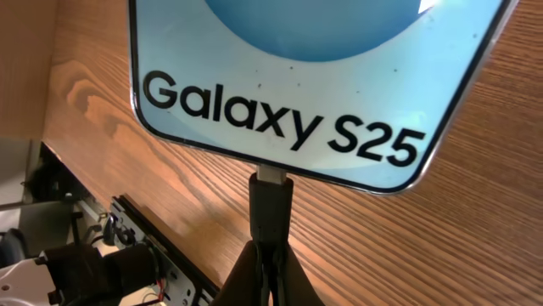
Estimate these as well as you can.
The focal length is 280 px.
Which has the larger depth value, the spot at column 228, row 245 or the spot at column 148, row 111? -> spot at column 228, row 245
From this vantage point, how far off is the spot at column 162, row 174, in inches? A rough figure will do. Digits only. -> 17
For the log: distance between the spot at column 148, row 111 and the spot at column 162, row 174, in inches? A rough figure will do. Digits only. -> 16
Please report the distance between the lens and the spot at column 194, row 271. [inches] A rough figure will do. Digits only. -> 15
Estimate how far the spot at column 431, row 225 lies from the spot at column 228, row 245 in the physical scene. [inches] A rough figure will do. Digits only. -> 9
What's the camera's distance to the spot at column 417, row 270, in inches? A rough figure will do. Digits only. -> 9
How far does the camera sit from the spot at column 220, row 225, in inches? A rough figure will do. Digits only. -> 15
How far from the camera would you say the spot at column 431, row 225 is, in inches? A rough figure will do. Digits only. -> 9
